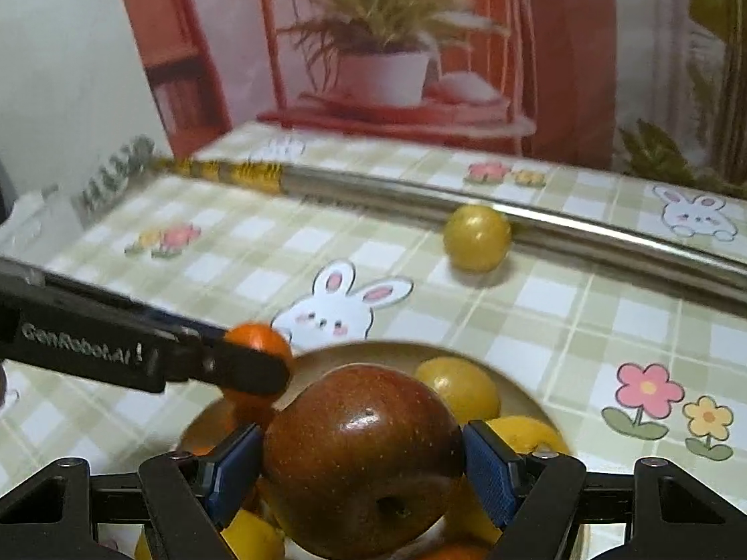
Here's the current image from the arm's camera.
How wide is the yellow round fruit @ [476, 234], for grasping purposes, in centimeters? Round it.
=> It measures about 5 centimeters.
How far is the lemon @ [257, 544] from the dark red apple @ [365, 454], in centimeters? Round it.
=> Estimated: 10 centimeters.
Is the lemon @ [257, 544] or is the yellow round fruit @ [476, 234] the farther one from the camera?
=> My answer is the yellow round fruit.
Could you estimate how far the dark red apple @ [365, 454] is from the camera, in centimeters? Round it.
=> I'd say 12 centimeters.
